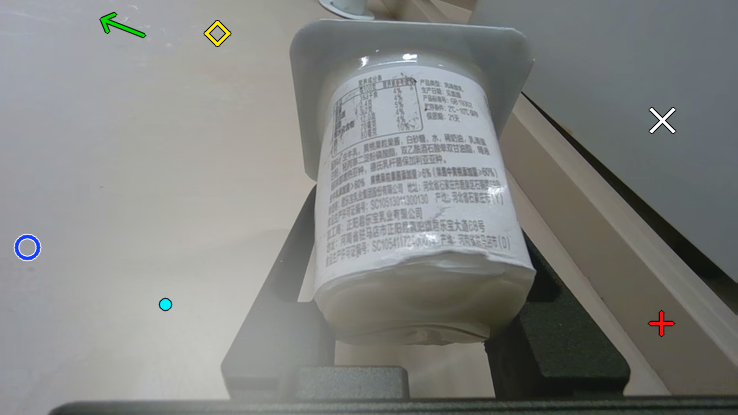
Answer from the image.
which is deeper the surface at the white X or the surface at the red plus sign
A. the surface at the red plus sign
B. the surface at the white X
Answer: B
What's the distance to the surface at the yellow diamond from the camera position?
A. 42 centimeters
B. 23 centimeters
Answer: B
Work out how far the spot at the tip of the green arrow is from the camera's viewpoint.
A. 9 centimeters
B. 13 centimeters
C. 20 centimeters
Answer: C
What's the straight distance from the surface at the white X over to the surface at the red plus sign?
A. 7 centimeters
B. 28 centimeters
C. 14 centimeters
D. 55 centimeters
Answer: C
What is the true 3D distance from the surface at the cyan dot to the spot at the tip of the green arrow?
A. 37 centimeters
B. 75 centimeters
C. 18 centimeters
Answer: C
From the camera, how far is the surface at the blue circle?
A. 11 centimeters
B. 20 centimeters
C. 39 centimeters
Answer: A
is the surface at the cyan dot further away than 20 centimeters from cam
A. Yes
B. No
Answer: B
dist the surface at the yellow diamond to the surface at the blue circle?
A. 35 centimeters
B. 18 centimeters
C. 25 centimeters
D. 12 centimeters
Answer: B
